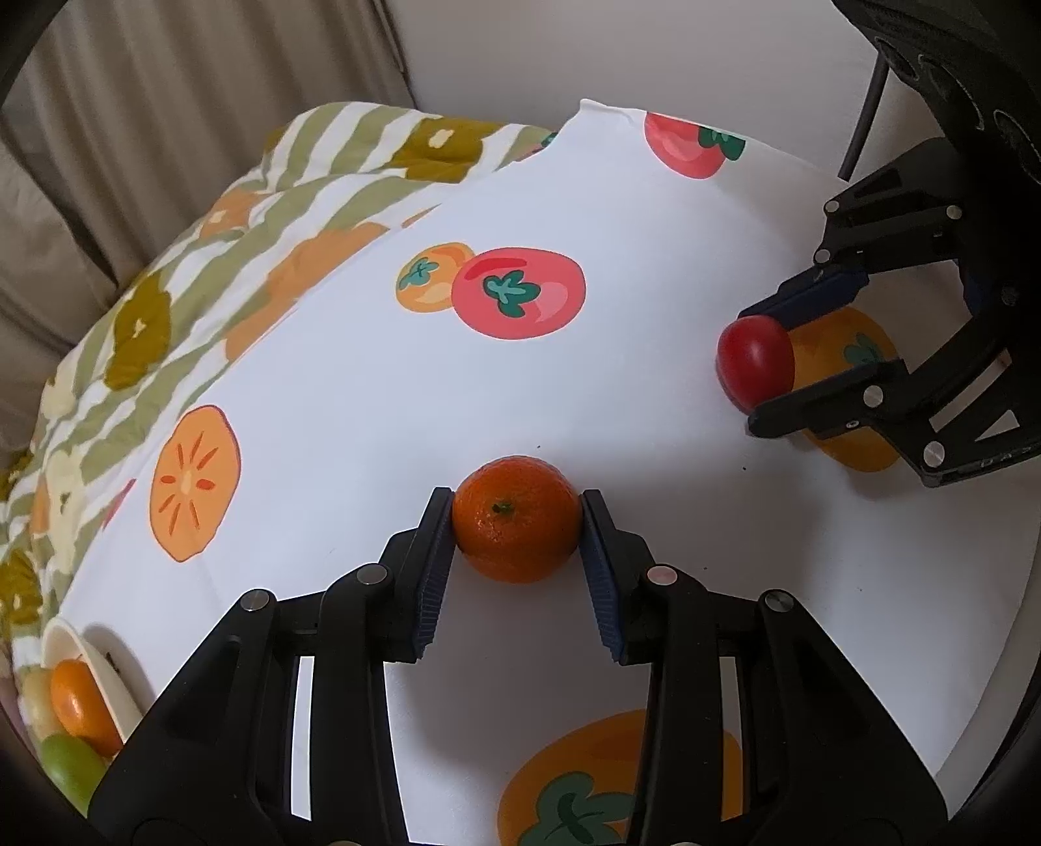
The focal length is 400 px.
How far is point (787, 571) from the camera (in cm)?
10.3
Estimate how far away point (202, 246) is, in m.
0.511
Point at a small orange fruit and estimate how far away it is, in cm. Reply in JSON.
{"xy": [514, 509], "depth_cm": 9.7}
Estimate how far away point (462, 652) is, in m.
0.107
